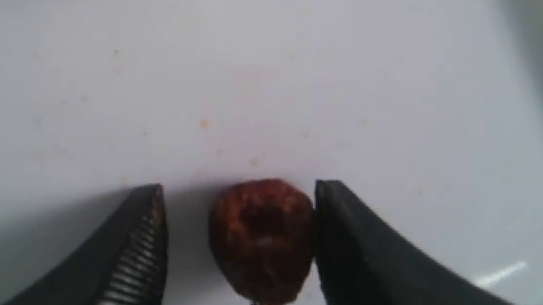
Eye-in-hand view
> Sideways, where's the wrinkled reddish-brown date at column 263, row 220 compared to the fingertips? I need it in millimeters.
5 mm right
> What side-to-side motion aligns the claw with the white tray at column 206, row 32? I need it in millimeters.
8 mm left
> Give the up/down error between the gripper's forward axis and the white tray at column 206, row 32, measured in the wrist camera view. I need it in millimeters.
45 mm up
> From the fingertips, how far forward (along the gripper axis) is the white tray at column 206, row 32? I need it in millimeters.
9 mm
